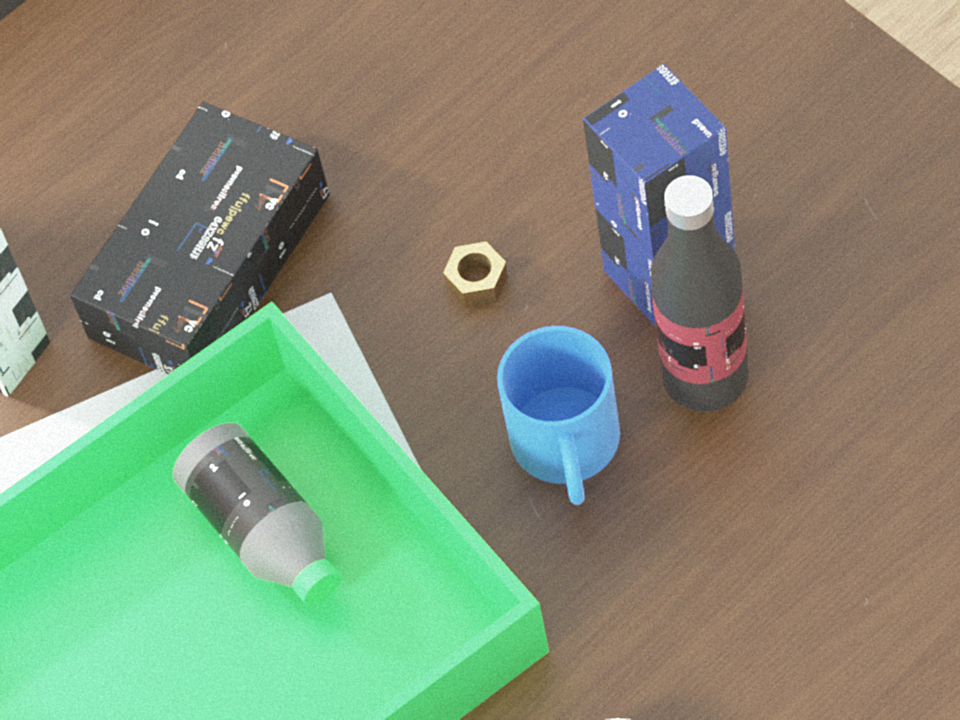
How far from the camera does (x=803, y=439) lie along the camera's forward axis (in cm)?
223.8

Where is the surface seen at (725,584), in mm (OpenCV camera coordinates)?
(164, 150, 2191)

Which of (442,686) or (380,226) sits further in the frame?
(380,226)

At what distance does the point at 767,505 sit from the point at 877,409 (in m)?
0.10

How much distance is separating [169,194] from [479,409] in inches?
10.64

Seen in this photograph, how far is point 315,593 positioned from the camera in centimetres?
218.1

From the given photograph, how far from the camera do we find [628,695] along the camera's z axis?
7.081 feet

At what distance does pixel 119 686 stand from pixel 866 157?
2.139 ft

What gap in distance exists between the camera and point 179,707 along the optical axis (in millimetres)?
2184

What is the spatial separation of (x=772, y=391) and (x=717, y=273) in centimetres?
16.4

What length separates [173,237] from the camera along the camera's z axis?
2299mm

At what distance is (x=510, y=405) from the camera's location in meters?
2.18

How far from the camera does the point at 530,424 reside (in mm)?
2176

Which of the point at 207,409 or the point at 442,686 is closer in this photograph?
the point at 442,686

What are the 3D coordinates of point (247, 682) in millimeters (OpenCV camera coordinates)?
(-156, 216, 2188)

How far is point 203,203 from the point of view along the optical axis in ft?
7.58

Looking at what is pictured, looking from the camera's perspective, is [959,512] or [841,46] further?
[841,46]
